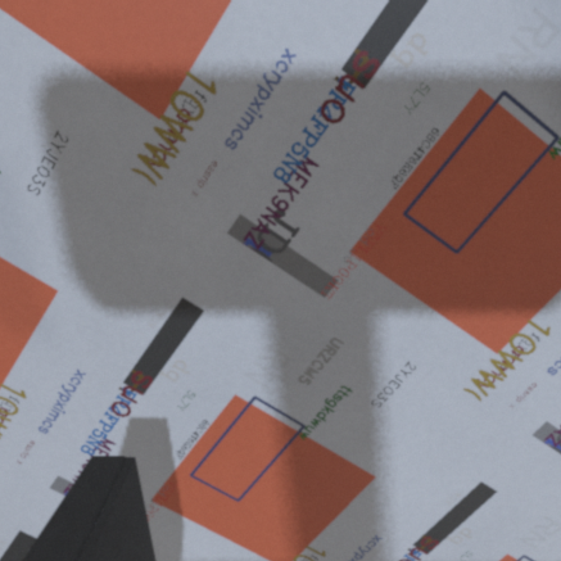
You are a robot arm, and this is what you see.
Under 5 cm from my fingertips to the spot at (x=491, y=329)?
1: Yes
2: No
1
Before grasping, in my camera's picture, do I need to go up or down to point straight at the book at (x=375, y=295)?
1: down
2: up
2
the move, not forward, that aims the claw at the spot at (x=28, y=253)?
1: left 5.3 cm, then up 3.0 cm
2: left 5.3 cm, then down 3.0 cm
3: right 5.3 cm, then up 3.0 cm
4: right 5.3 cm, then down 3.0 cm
1
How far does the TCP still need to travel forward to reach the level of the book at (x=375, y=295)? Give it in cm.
1.5 cm
